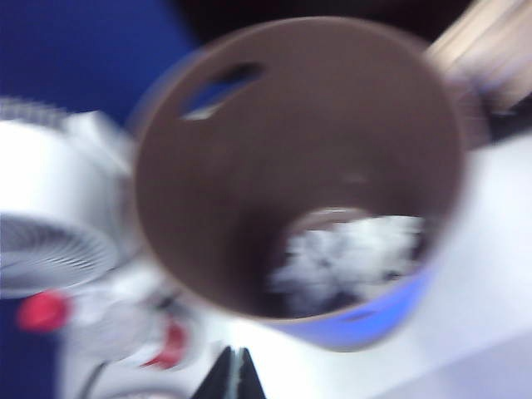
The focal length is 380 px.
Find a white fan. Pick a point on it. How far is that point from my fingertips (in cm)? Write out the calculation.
Where the fingertips would meet: pixel (236, 351), depth ≈ 9.5 cm
White fan: pixel (65, 234), depth ≈ 37.4 cm
Forward = object depth - fingertip depth = 37.4 - 9.5 = 27.9 cm
Right of the fingertips ≈ -19.5 cm
Down from the fingertips ≈ -0.4 cm
Distance = sqrt(forward^2 + right^2 + down^2) = sqrt(27.9^2 + (-19.5)^2 + (-0.4)^2) = 34.0 cm
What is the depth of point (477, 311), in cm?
38.0
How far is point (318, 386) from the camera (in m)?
0.388
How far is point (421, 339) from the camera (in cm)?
38.2
